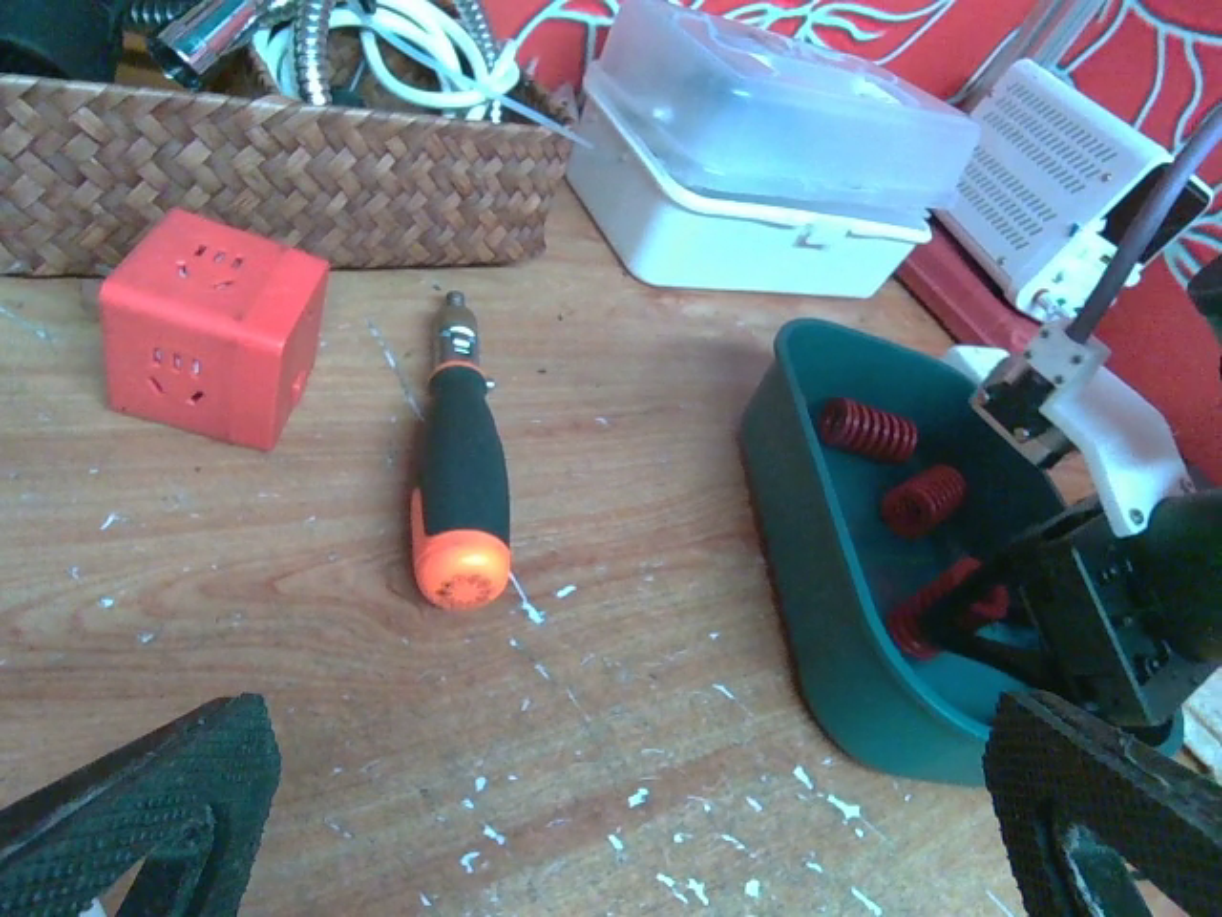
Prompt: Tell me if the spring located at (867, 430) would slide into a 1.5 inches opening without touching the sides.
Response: yes

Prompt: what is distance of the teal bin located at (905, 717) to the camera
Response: approx. 0.269 metres

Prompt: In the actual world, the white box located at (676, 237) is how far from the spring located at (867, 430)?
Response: approx. 0.167 metres

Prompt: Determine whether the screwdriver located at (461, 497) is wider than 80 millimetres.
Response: no

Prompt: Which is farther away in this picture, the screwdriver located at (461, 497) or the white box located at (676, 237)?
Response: the white box

